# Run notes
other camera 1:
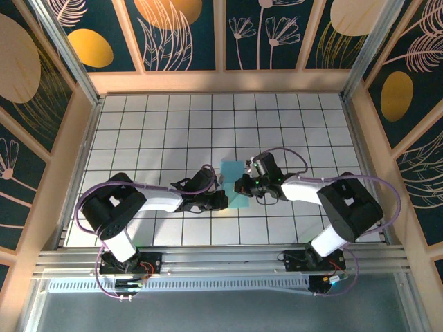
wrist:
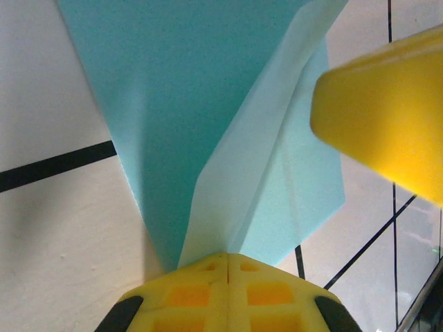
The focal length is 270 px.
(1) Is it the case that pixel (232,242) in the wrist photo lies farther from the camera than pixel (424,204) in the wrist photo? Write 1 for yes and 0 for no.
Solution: 0
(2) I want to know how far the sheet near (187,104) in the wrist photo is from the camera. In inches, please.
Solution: 3.1 inches.
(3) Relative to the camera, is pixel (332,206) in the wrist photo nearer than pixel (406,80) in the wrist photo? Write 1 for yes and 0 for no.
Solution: 0
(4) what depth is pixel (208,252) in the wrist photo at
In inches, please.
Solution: 3.6 inches.
